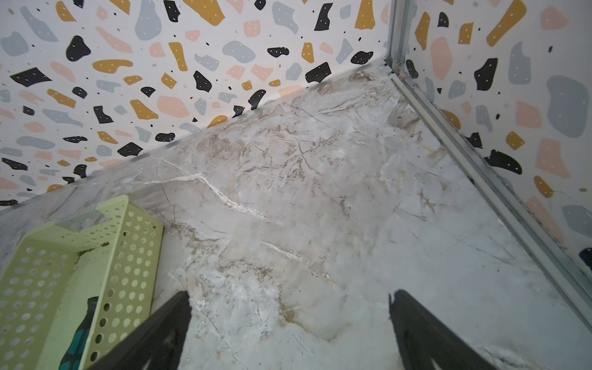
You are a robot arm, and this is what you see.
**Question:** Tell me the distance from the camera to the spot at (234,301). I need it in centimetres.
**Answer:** 28.4

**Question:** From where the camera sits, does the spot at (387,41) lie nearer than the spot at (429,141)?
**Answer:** No

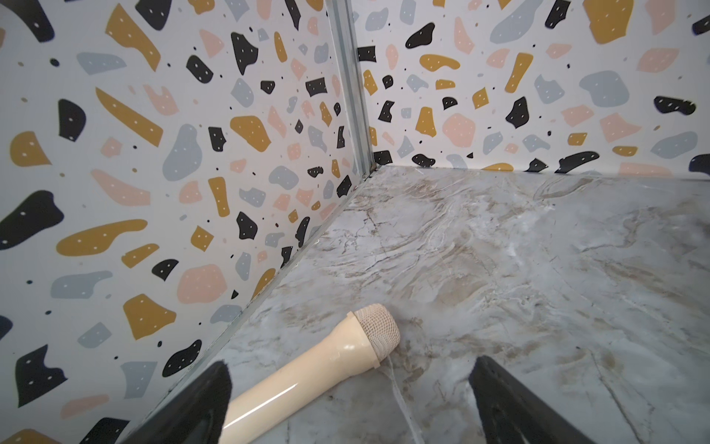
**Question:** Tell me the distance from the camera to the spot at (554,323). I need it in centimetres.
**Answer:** 22.4

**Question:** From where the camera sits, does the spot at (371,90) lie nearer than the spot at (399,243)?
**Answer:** No

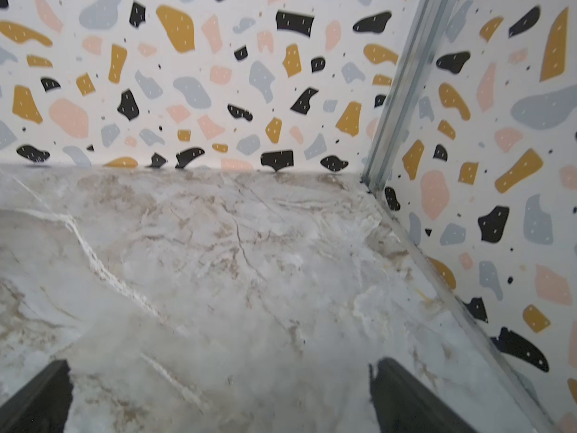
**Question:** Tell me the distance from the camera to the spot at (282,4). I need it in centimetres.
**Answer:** 40.9

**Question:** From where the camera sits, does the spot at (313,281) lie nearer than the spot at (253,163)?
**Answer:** Yes

